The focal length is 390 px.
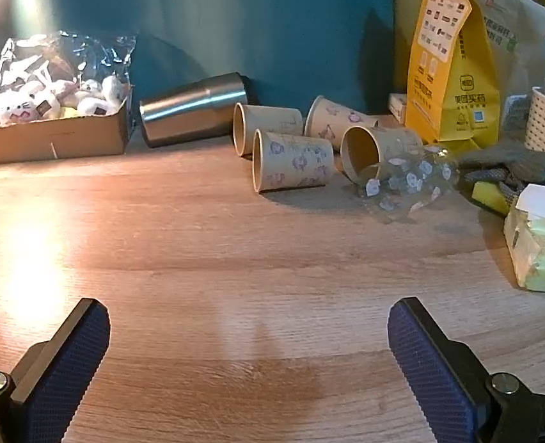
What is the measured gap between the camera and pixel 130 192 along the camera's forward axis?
0.45 m

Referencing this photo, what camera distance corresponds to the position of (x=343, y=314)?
0.31 metres

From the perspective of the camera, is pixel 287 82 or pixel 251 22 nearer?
pixel 251 22

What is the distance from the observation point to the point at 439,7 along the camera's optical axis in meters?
0.43

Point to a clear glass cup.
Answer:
(407, 179)

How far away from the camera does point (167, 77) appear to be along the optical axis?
60.2cm

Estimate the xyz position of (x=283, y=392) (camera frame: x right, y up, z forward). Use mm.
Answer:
(9, -116, 251)

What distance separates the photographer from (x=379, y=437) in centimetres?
21.9

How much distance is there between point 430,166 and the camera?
375mm

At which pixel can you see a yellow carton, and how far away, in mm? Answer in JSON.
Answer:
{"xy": [446, 80], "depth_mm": 412}

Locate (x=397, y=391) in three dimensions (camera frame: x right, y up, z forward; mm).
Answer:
(87, -118, 246)

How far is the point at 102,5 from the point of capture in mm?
500

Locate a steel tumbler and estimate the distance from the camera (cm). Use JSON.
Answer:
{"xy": [193, 109], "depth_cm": 52.5}

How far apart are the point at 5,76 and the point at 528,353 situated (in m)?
0.73

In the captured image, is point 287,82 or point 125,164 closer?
point 125,164

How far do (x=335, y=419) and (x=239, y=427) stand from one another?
0.202 feet

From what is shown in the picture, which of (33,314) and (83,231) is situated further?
(83,231)

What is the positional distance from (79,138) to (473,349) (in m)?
0.54

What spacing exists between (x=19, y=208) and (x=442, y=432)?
49.8 cm

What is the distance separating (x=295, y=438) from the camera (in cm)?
22.2
